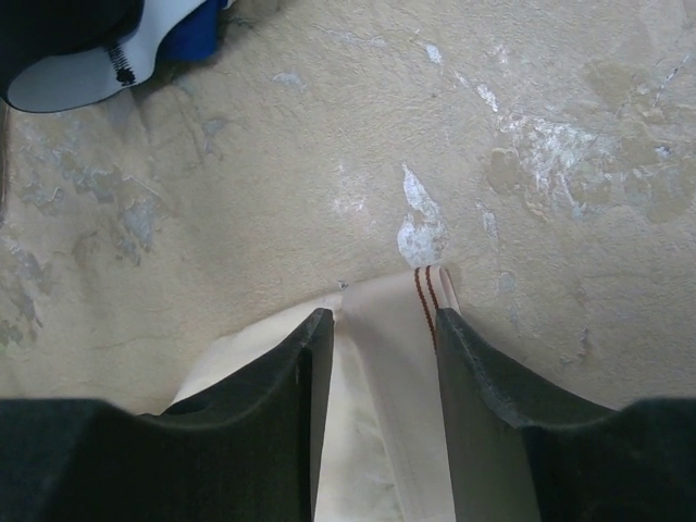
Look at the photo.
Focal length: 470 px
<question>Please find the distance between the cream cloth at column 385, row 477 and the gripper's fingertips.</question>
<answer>About 2.4 inches.</answer>
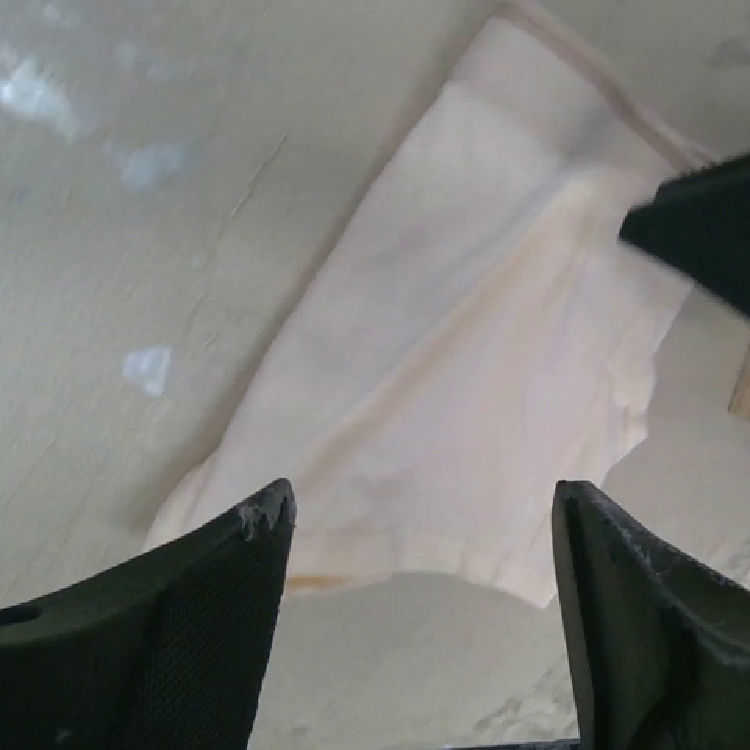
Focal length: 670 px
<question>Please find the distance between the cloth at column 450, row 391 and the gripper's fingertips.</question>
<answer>About 5.6 inches.</answer>
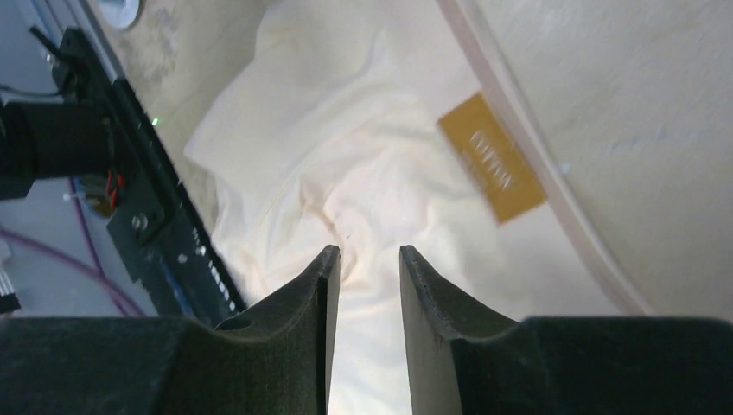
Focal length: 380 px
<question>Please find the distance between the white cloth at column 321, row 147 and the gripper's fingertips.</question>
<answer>About 3.8 inches.</answer>
